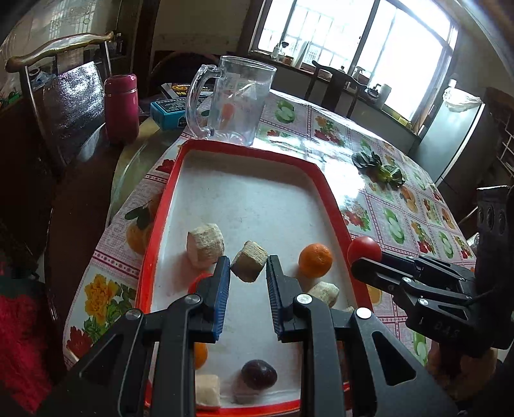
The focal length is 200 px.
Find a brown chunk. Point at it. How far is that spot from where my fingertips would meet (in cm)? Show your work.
Where the fingertips would meet: pixel (246, 261), depth ≈ 13.1 cm
Brown chunk: pixel (249, 265), depth ≈ 11.8 cm
Ahead = object depth - fingertip depth = 11.8 - 13.1 = -1.3 cm
Right of the fingertips ≈ 0.2 cm
Down from the fingertips ≈ -0.1 cm
Distance = √(ahead² + right² + down²) = √((-1.3)² + 0.2² + (-0.1)²) = 1.3 cm
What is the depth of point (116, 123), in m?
0.28
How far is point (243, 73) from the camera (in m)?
0.21
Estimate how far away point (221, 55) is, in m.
1.23
